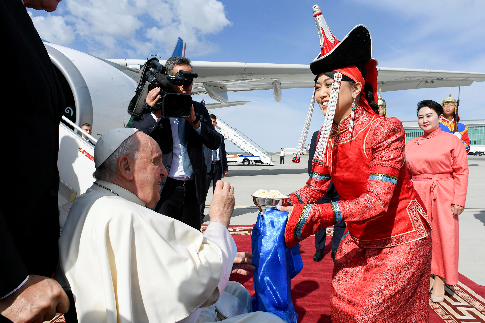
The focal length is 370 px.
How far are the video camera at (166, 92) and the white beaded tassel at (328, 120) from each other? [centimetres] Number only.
108.5
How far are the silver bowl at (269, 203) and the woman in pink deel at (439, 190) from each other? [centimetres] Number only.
183.1
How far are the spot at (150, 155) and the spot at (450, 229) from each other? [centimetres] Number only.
235.0
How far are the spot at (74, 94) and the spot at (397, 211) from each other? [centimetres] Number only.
341.9
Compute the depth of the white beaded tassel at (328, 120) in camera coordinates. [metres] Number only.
1.747
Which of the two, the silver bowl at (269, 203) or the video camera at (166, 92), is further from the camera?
video camera
